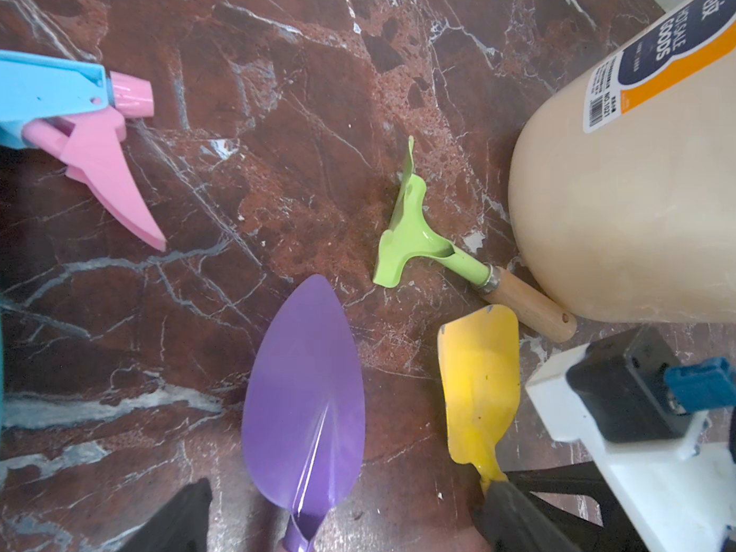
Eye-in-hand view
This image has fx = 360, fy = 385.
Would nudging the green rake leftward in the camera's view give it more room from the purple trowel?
no

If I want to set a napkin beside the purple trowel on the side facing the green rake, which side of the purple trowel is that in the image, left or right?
right

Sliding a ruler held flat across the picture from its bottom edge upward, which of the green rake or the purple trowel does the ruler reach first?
the purple trowel

